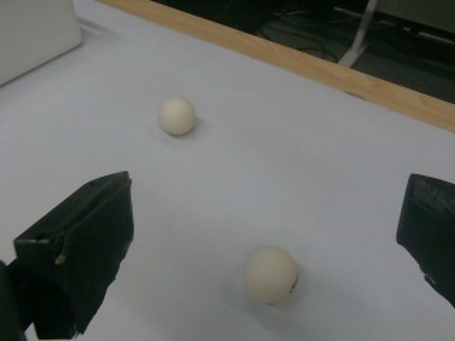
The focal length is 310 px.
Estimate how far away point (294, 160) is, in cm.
32.9
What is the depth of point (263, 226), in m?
0.28
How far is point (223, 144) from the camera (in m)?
0.34
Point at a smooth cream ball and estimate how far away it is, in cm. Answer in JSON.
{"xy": [270, 271], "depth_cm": 21.3}
